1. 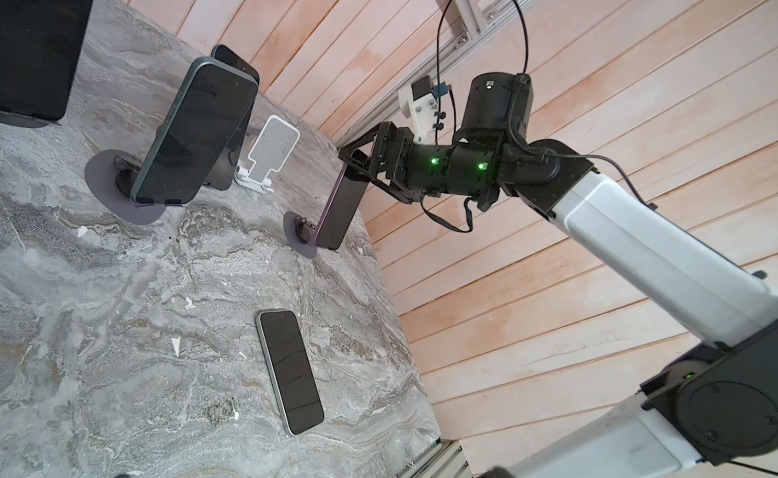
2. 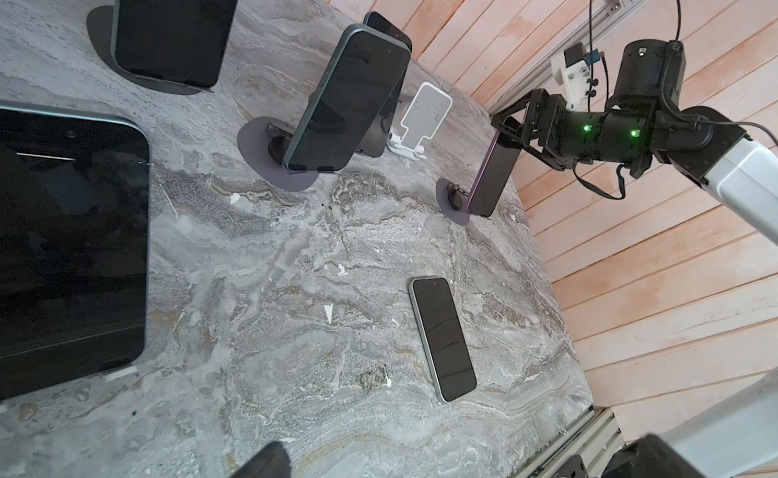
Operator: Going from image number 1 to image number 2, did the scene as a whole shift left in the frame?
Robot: No
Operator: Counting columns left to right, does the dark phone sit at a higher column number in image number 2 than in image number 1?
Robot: Yes
